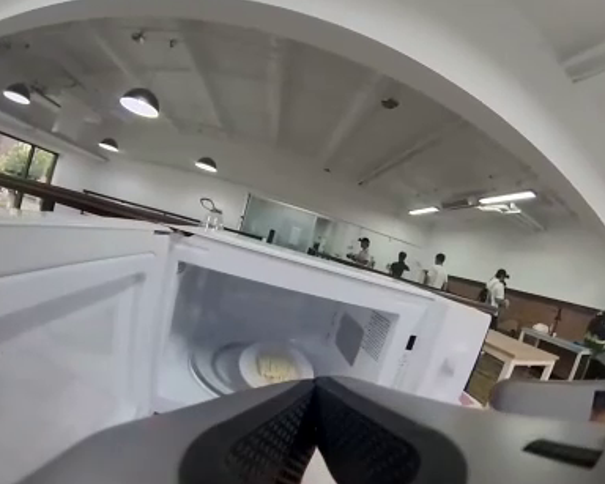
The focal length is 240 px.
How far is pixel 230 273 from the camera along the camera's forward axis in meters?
0.239

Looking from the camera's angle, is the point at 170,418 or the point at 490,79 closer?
the point at 170,418

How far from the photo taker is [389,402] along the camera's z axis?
0.070 m

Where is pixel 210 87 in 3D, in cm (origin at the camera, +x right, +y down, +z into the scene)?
(-137.8, -234.3, 314.4)

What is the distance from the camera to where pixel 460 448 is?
1.61 inches

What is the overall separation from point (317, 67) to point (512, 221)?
449.0cm

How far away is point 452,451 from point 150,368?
0.282m

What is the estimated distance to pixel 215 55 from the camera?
8.194ft

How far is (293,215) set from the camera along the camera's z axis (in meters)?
4.742

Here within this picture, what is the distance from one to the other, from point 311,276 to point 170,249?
0.149 m

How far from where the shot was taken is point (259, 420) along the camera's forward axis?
6.4cm

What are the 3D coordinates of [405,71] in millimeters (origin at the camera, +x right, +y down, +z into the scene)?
(571, -970, 1130)

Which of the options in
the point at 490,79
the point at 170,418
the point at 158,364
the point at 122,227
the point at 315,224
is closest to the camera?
the point at 170,418

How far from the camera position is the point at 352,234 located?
15.380ft

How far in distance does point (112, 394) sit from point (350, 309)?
0.380 meters

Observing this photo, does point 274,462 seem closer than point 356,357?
Yes

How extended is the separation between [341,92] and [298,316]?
9.986 ft

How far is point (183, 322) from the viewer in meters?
0.380

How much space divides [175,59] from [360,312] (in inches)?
150.13

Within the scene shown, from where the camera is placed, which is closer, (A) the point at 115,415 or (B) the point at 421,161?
(A) the point at 115,415

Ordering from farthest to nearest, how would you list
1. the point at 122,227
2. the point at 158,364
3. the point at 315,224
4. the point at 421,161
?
the point at 315,224 → the point at 421,161 → the point at 158,364 → the point at 122,227

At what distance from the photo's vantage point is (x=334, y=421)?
0.266ft

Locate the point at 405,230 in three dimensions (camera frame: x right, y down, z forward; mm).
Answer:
(2179, -254, 4782)
